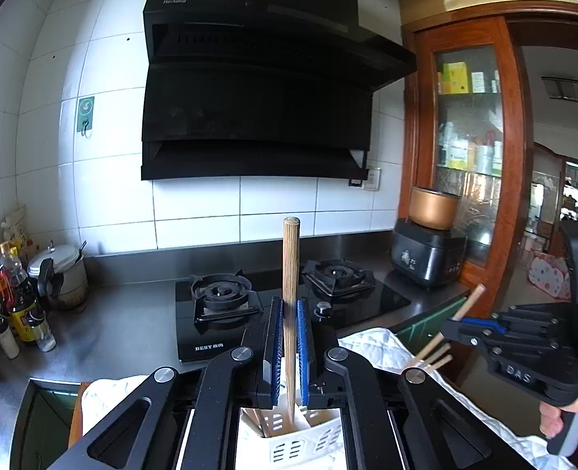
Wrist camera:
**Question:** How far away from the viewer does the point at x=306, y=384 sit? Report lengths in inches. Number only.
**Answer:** 2.8

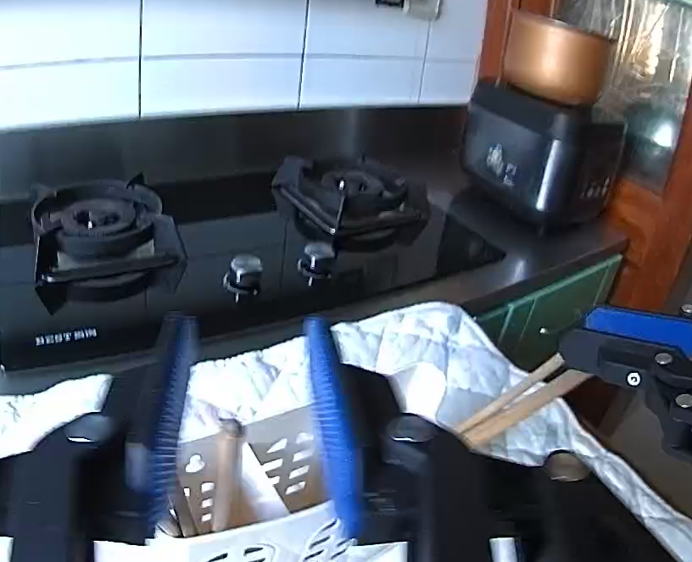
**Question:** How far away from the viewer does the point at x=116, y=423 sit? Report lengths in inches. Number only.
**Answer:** 3.2

